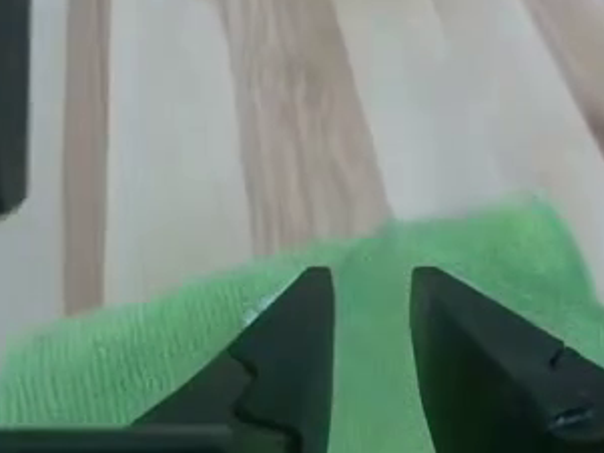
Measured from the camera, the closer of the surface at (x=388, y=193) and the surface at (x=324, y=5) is the surface at (x=388, y=193).
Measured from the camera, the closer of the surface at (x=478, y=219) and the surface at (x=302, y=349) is the surface at (x=302, y=349).
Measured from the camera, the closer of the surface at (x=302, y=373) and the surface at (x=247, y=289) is the surface at (x=302, y=373).
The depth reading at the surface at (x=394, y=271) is 195 millimeters.
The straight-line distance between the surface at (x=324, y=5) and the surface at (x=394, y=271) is 125 millimeters.
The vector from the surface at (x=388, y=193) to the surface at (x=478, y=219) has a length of 31 millimeters.
